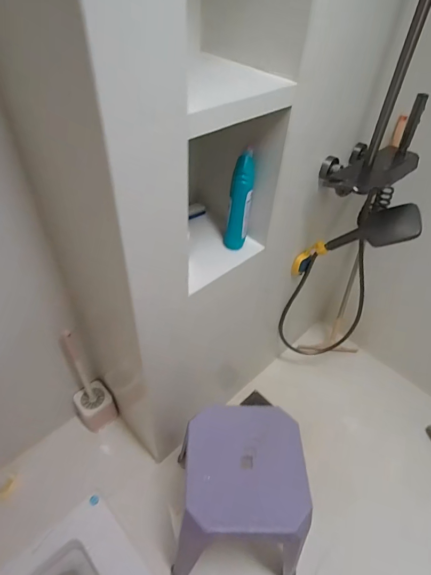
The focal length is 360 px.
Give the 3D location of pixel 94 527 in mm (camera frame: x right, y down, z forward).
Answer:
(-393, 776, 1159)

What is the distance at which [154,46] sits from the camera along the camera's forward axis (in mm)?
442

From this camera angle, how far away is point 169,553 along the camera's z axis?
1.163 m

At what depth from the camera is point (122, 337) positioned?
4.292 feet

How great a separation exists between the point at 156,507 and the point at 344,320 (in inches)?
39.29

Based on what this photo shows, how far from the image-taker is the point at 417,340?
133.4 cm

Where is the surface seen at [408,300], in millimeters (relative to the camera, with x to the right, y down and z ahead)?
(721, 47, 1335)

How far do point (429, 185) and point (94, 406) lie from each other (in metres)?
1.430

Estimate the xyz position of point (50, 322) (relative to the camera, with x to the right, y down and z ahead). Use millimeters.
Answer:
(-522, 113, 1136)

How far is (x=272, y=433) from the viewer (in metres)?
0.882

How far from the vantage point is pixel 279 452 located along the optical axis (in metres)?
0.866

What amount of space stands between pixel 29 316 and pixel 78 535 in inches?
28.60

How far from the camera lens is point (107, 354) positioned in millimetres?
1339

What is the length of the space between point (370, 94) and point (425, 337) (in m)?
0.857

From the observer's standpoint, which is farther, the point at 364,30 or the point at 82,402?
the point at 82,402

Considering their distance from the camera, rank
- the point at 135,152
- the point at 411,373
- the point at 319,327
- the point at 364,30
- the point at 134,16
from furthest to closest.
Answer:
the point at 319,327 → the point at 411,373 → the point at 364,30 → the point at 135,152 → the point at 134,16

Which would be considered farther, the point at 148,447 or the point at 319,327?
the point at 319,327

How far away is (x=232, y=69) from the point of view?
64.4 centimetres

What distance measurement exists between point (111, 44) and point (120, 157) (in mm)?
132

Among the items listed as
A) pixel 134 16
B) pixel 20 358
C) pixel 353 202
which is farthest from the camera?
pixel 353 202

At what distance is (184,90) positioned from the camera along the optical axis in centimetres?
50.2

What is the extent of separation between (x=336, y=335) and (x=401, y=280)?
34.5cm

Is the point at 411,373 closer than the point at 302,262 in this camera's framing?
No
